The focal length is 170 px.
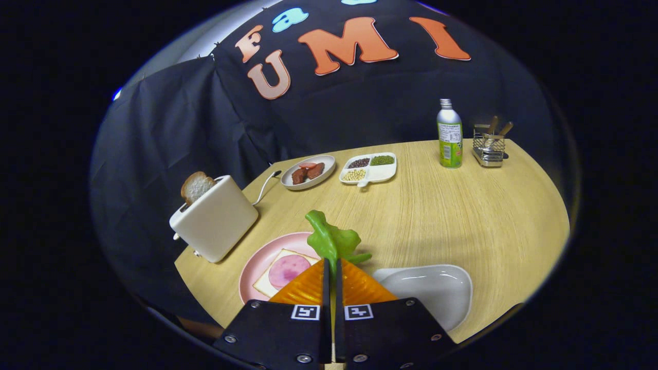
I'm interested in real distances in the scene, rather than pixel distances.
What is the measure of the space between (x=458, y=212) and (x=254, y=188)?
709 millimetres

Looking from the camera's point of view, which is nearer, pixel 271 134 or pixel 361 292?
pixel 361 292

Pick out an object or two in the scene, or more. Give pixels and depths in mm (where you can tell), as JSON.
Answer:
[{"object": "round pink ham slice", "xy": [288, 270], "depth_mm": 195}, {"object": "green bottle", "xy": [449, 134], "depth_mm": 282}, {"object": "leafy greens", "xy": [331, 237], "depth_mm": 156}, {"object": "grey plate", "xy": [323, 165], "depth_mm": 566}, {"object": "cream toaster", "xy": [216, 218], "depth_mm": 318}, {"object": "metal utensil rack", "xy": [488, 146]}]

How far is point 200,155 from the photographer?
75.9 centimetres

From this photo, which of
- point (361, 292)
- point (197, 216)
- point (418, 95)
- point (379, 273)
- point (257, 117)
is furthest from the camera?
point (257, 117)

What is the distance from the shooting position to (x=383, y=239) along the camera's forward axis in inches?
10.22

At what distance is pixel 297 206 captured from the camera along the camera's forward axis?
1.416 feet

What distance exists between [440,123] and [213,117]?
1.213 metres

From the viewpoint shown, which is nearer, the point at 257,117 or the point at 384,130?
the point at 384,130

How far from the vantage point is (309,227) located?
352 millimetres

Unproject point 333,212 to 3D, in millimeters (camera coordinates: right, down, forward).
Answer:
(-1, 52, 363)

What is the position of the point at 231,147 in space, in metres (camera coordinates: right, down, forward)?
(-0.678, -0.337, 0.929)

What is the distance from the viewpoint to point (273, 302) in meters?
0.065

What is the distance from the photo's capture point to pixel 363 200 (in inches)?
14.16

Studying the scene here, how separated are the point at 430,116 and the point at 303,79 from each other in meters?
0.586

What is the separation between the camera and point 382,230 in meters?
0.275

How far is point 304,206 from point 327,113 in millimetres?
546

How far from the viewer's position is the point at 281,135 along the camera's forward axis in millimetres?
959
